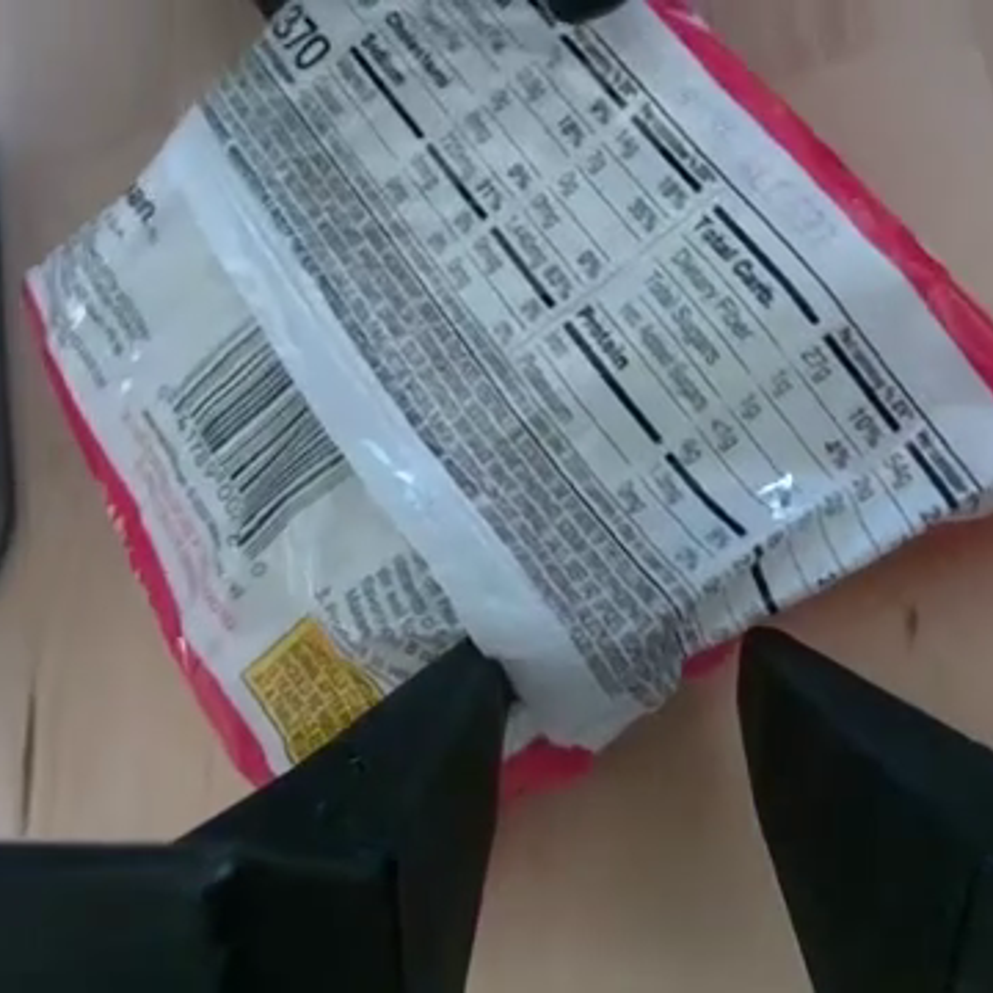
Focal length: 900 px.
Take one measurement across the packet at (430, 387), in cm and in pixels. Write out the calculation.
Actual span ≈ 10.8 cm
Edge pixels: (128, 542), (847, 174)
Span in the image = sqrt((847 - 128)^2 + (542 - 174)^2) = 808 px
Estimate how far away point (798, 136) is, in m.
0.104
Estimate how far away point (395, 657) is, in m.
0.108
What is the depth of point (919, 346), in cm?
9.9
